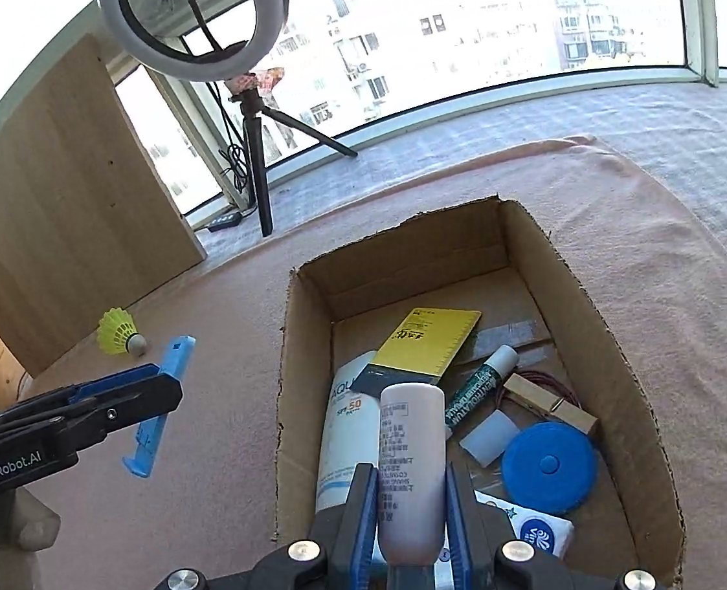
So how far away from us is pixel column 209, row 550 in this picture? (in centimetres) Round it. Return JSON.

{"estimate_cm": 23}

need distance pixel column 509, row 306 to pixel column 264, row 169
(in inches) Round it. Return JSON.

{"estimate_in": 15}

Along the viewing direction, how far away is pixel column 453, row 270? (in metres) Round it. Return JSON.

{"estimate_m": 0.30}

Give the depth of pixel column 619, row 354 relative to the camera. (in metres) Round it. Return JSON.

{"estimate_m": 0.15}

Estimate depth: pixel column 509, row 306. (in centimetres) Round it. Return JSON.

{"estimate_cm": 27}

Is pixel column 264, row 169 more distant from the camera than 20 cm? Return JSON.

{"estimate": true}

